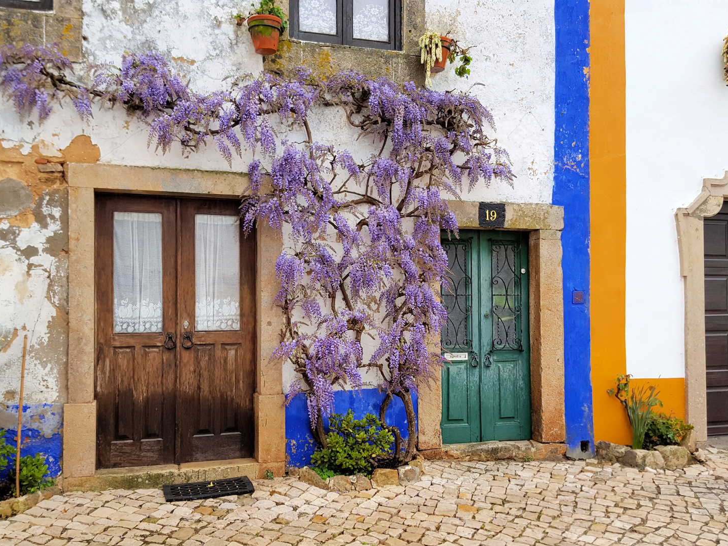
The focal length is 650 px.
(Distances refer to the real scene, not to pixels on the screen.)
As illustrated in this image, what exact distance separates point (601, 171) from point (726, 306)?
189 centimetres

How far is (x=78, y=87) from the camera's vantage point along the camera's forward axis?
4.44m

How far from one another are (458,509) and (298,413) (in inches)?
54.8

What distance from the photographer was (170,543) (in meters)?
3.67

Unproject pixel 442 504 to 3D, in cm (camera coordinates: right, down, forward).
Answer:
(53, 156, 438)

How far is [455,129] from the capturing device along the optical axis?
5.35m

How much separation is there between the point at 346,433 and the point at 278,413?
53 centimetres

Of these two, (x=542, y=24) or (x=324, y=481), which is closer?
(x=324, y=481)

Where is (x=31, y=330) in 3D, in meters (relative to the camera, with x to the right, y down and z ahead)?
(-2.27, 0.39, 4.38)

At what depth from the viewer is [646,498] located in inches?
182

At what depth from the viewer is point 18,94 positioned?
4.28 meters

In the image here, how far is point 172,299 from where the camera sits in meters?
4.82

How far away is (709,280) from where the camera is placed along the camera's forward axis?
20.3ft

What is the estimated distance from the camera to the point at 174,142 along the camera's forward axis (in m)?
4.70

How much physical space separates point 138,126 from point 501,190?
2.96 metres

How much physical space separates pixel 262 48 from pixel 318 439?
2961mm

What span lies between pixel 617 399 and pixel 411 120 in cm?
305

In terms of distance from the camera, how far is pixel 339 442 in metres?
4.74

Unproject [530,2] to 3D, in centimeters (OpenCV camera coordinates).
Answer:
(144, -234, 564)

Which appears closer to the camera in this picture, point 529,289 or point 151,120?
point 151,120
